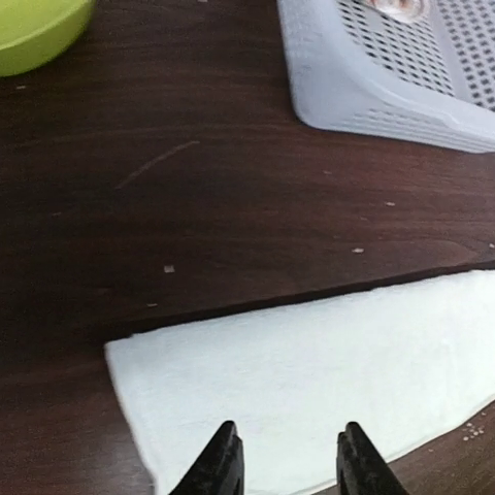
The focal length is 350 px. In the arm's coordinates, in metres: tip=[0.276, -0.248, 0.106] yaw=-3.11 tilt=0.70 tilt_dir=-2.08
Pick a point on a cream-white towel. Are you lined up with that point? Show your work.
Cream-white towel: pixel (405, 360)
Going straight down, the gripper lands at: (219, 379)
Error right in the image ≈ 0.132 m
Error up in the image ≈ 0.003 m
Image right, in the arm's axes = (cos(yaw), sin(yaw)) = (cos(-3.11), sin(-3.11)) = (-1.000, -0.032)
Image up, in the arm's axes = (-sin(yaw), cos(yaw)) = (0.032, -1.000)
Move = error right × image right + error up × image up = 0.132 × (-1.000, -0.032) + 0.003 × (0.032, -1.000) = (-0.132, -0.007) m
New position = tip + move = (0.276, -0.248) + (-0.132, -0.007) = (0.144, -0.255) m
Length of the move = √((-0.132)² + (-0.007)²) = 0.132 m
Lined up (within 0.02 m)? 0.132 ≥ 0.02, so no
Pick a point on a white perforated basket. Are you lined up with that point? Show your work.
White perforated basket: pixel (467, 79)
Going straight down, the gripper lands at: (219, 379)
Error right in the image ≈ 0.220 m
Error up in the image ≈ 0.257 m
Image right, in the arm's axes = (cos(yaw), sin(yaw)) = (cos(-3.11), sin(-3.11)) = (-1.000, -0.032)
Image up, in the arm's axes = (-sin(yaw), cos(yaw)) = (0.032, -1.000)
Move = error right × image right + error up × image up = 0.220 × (-1.000, -0.032) + 0.257 × (0.032, -1.000) = (-0.212, -0.264) m
New position = tip + move = (0.276, -0.248) + (-0.212, -0.264) = (0.064, -0.512) m
Length of the move = √((-0.212)² + (-0.264)²) = 0.339 m
Lined up (within 0.02 m)? 0.339 ≥ 0.02, so no
